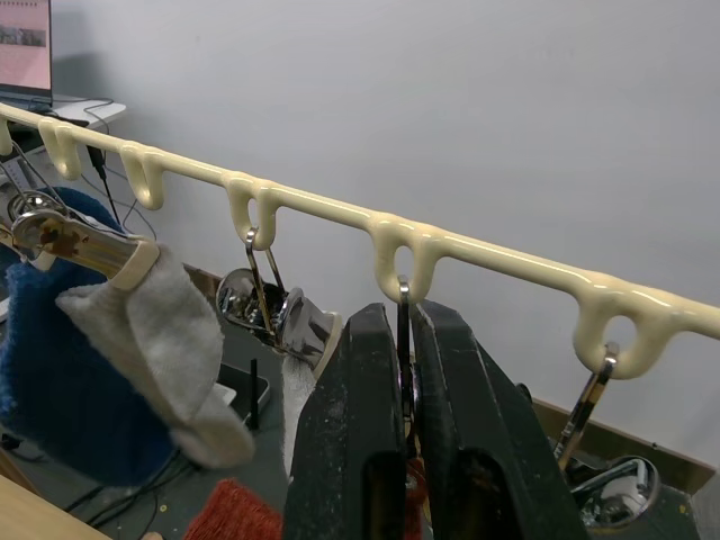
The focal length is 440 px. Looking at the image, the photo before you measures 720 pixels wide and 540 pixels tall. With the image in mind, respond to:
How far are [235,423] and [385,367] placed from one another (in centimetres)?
22.8

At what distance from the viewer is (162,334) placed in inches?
7.97

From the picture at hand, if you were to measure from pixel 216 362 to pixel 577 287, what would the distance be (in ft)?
0.635

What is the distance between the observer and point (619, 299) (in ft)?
0.313

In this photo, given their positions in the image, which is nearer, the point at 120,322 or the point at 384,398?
the point at 384,398

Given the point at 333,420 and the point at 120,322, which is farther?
the point at 120,322

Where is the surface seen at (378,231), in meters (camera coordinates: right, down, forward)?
(0.004, -0.009, 0.112)

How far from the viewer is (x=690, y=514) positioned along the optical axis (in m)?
0.879

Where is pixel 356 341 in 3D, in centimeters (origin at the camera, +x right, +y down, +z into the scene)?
(-0.1, 1.3, 7.6)

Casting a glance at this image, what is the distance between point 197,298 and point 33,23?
3.664 feet

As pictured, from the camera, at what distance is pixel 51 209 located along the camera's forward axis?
17.6cm

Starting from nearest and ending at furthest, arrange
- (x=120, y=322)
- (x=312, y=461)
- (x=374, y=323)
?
(x=312, y=461) → (x=374, y=323) → (x=120, y=322)

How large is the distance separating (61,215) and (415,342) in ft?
0.537

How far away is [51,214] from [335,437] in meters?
0.168

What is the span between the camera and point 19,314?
0.210 metres

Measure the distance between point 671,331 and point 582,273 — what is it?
2.1 centimetres

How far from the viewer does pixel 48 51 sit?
3.081 feet

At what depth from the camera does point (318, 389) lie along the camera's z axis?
0.230 ft

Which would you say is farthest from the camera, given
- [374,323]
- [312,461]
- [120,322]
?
[120,322]

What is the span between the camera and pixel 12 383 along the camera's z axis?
0.217 m

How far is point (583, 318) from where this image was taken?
10.1 centimetres

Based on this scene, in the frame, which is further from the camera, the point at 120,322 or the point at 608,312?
the point at 120,322

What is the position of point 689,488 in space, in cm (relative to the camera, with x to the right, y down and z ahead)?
(68.5, 46.8, 91.0)
